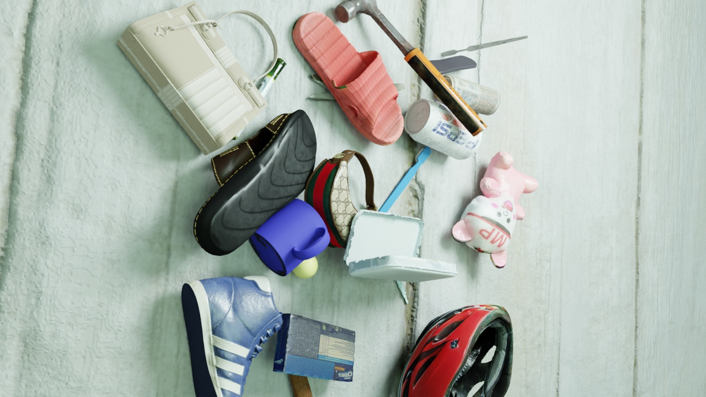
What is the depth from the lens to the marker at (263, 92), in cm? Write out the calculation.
Opposite edges: (283, 59), (232, 139)
Real span across the line of sight ≈ 13.9 cm
Span in pixels = √((283 − 232)² + (139 − 59)²) = 95 px
Focal length ≈ 510 px
Depth = focal length × real span ÷ span in pixels = 510 × 13.9 ÷ 95 = 74.6 cm
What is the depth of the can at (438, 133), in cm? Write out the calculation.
Opposite edges: (406, 111), (478, 147)
Real span across the line of sight ≈ 14.6 cm
Span in pixels = √((478 − 406)² + (147 − 111)²) = 80 px
Depth = focal length × real span ÷ span in pixels = 510 × 14.6 ÷ 80 = 93.1 cm
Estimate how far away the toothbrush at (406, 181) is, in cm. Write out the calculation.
Opposite edges: (429, 147), (382, 212)
Real span across the line of sight ≈ 14.3 cm
Span in pixels = √((429 − 382)² + (212 − 147)²) = 80 px
Depth = focal length × real span ÷ span in pixels = 510 × 14.3 ÷ 80 = 91.2 cm
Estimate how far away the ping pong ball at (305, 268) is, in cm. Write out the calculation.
Opposite edges: (295, 275), (315, 257)
Real span across the line of sight ≈ 4.2 cm
Span in pixels = √((315 − 295)² + (275 − 257)²) = 27 px
Depth = focal length × real span ÷ span in pixels = 510 × 4.2 ÷ 27 = 79.3 cm
